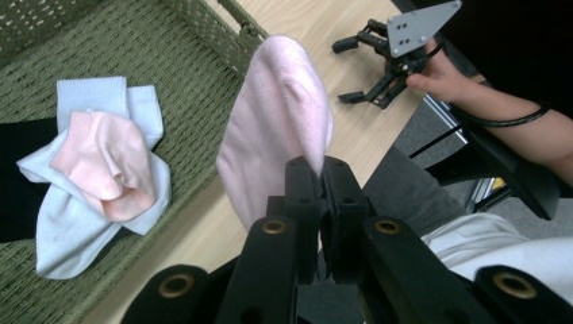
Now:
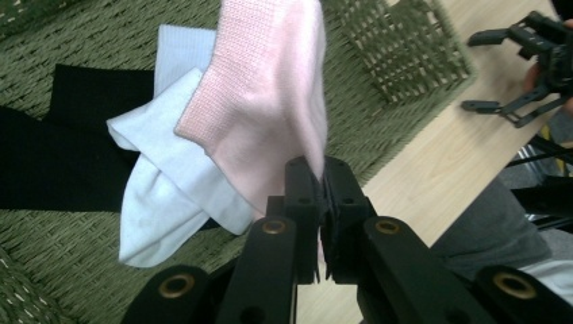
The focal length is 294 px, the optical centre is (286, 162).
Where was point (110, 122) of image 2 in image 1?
[19, 162]
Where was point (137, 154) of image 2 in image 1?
[47, 185]
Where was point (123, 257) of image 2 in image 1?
[41, 270]
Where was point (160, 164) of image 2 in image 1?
[68, 188]
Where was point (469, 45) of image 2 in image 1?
[335, 52]
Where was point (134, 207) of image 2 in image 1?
[48, 226]
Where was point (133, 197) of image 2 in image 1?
[46, 219]
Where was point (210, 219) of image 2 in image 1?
[122, 228]
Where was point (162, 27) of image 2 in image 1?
[59, 82]
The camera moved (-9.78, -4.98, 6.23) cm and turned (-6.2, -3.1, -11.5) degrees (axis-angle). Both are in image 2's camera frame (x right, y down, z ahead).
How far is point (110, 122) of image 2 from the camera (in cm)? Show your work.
In image 1: (19, 162)
Lens distortion: small
With the camera's turn undone = (19, 162) rotated by (6.2, 3.1, 11.5) degrees = (51, 81)
Shift in x = 51 - 110 = -59 px
Pixels from centre = 51 - 286 = -235 px
Depth = (focal length * move right - pixels from centre * move ahead) / shift = (294 * (-9.78) - (-235) * 6.23) / (-59) = (-2875.32 - (-1464.05)) / (-59) = -1411.27 / (-59) = 23.9 cm
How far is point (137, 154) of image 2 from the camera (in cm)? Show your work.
In image 1: (47, 185)
Lens distortion: small
With the camera's turn undone = (47, 185) rotated by (6.2, 3.1, 11.5) degrees = (74, 108)
Shift in x = 74 - 137 = -63 px
Pixels from centre = 74 - 286 = -212 px
Depth = (focal length * move right - pixels from centre * move ahead) / shift = (294 * (-9.78) - (-212) * 6.23) / (-63) = (-2875.32 - (-1320.76)) / (-63) = -1554.56 / (-63) = 24.7 cm
